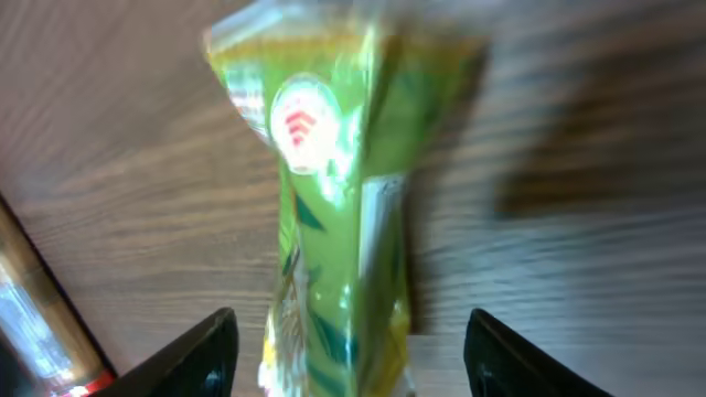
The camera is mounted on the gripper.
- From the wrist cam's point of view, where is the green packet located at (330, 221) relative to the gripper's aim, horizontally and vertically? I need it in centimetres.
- Left 0.5 cm; up 2.7 cm
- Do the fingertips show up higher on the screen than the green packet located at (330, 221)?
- No
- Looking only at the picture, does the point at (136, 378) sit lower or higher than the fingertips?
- Lower
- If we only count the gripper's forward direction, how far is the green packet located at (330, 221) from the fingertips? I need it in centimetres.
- Approximately 1.0 cm
